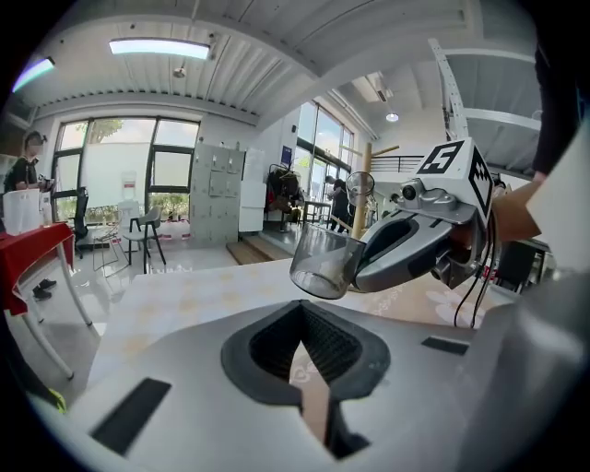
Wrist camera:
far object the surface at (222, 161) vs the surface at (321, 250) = surface at (222, 161)
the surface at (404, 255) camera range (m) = 0.10
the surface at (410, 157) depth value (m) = 4.51
